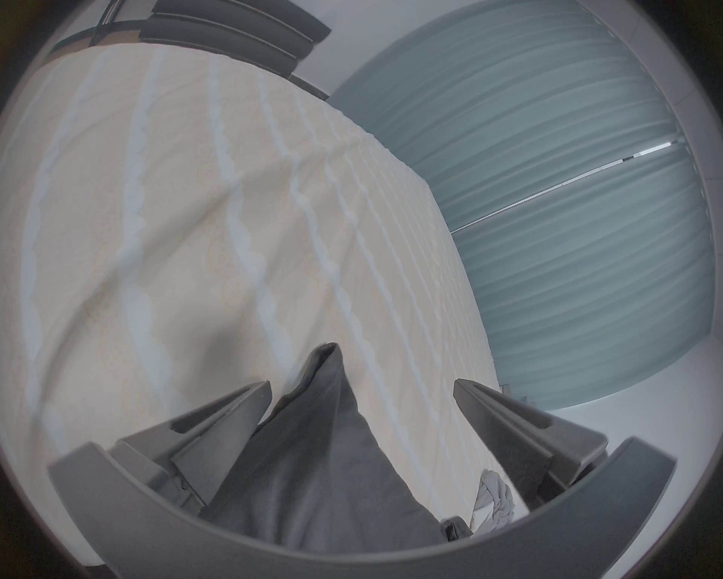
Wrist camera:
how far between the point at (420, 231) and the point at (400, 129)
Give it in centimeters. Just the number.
123.3

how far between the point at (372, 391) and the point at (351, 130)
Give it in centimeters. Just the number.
48.7

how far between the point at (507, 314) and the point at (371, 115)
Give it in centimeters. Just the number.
181.0

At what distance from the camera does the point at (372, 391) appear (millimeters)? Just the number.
171

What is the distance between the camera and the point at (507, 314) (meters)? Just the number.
1.145

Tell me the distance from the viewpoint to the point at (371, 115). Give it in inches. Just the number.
48.5

